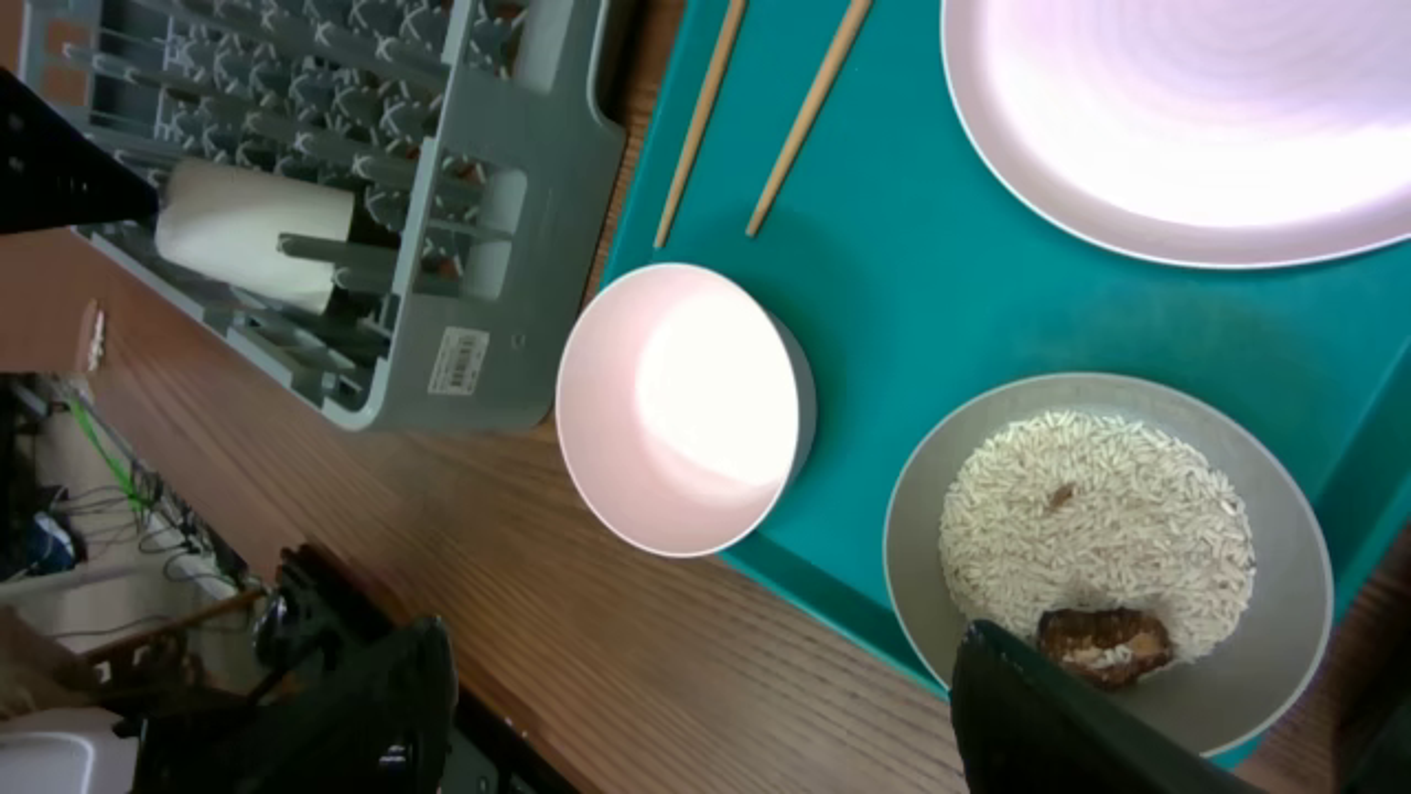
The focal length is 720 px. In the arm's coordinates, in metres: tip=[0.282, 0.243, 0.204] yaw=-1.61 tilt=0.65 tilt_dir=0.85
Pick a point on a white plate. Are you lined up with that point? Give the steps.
White plate: at (1187, 124)
Spot straight below the gripper: (971, 471)
Gap right in the image ≈ 0.065 m
Gap up in the image ≈ 0.119 m
Image right, in the arm's axes = (cos(yaw), sin(yaw)) = (cos(-1.61), sin(-1.61)) = (-0.039, -0.999)
Image up, in the arm's axes = (-sin(yaw), cos(yaw)) = (0.999, -0.039)
Move = gap right · image right + gap up · image up = 0.065 · (-0.039, -0.999) + 0.119 · (0.999, -0.039) = (0.116, -0.070) m
Target = tip + move = (0.282, 0.243) + (0.116, -0.070) = (0.398, 0.173) m
Distance to move = √(0.116² + (-0.070)²) = 0.135 m
Lined up (within 0.02 m)? 0.135 ≥ 0.02, so no
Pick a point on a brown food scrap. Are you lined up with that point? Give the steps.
Brown food scrap: at (1110, 647)
Spot straight below the gripper: (971, 471)
Gap right in the image ≈ 0.047 m
Gap up in the image ≈ -0.050 m
Image right, in the arm's axes = (cos(yaw), sin(yaw)) = (cos(-1.61), sin(-1.61)) = (-0.039, -0.999)
Image up, in the arm's axes = (-sin(yaw), cos(yaw)) = (0.999, -0.039)
Move = gap right · image right + gap up · image up = 0.047 · (-0.039, -0.999) + (-0.050) · (0.999, -0.039) = (-0.052, -0.045) m
Target = tip + move = (0.282, 0.243) + (-0.052, -0.045) = (0.230, 0.198) m
Distance to move = √((-0.052)² + (-0.045)²) = 0.069 m
Lined up (within 0.02 m)? 0.069 ≥ 0.02, so no
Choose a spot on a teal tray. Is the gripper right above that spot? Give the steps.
Teal tray: at (938, 296)
Spot straight below the gripper: (971, 471)
Gap right in the image ≈ -0.016 m
Gap up in the image ≈ 0.066 m
Image right, in the arm's axes = (cos(yaw), sin(yaw)) = (cos(-1.61), sin(-1.61)) = (-0.039, -0.999)
Image up, in the arm's axes = (-sin(yaw), cos(yaw)) = (0.999, -0.039)
Move = gap right · image right + gap up · image up = -0.016 · (-0.039, -0.999) + 0.066 · (0.999, -0.039) = (0.067, 0.013) m
Target = tip + move = (0.282, 0.243) + (0.067, 0.013) = (0.349, 0.256) m
Distance to move = √(0.067² + 0.013²) = 0.068 m
Lined up (within 0.02 m)? 0.068 ≥ 0.02, so no
